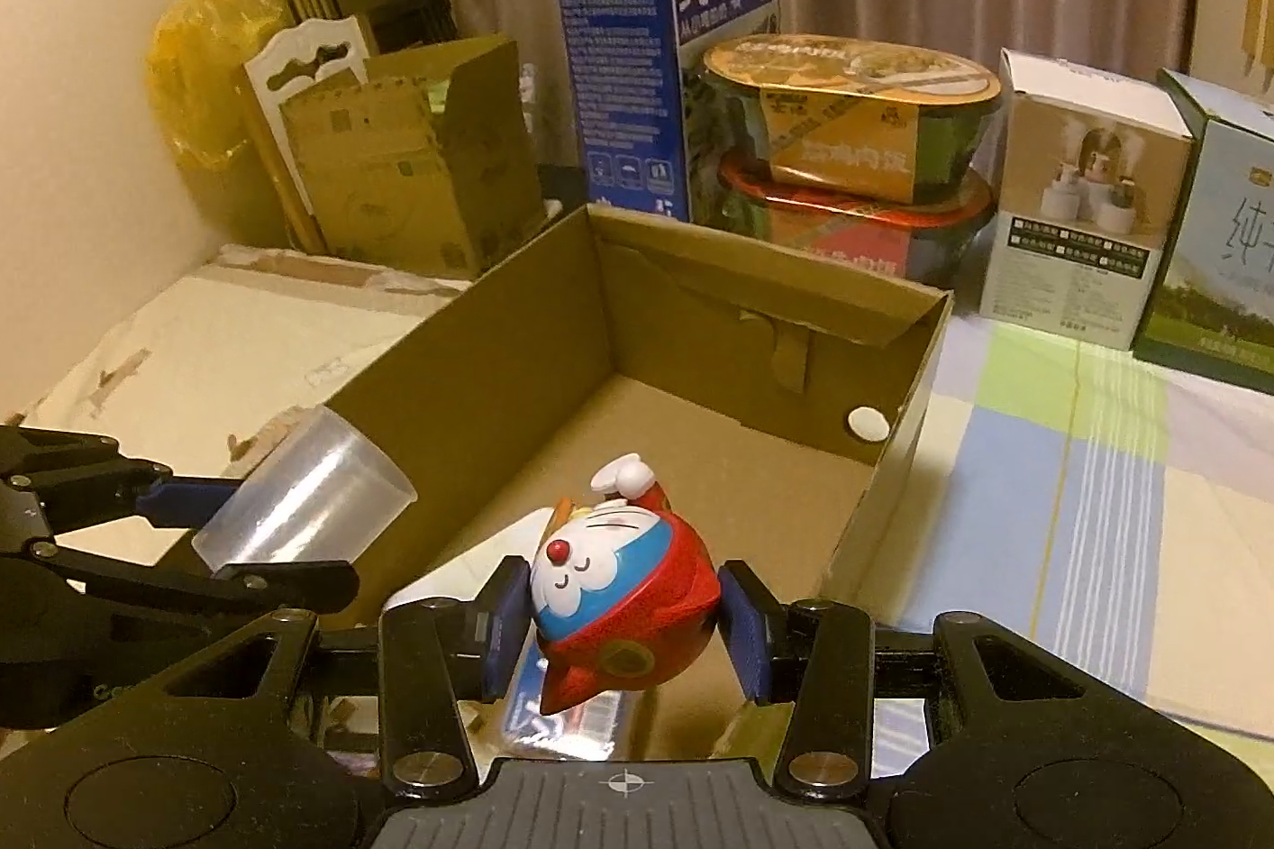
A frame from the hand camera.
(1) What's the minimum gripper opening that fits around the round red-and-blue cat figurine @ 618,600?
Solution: about 1.4 inches
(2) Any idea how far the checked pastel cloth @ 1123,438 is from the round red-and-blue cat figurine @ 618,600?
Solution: about 16.0 inches
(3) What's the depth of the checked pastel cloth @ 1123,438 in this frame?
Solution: about 14.1 inches
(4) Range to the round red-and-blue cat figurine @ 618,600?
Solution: about 4.8 inches
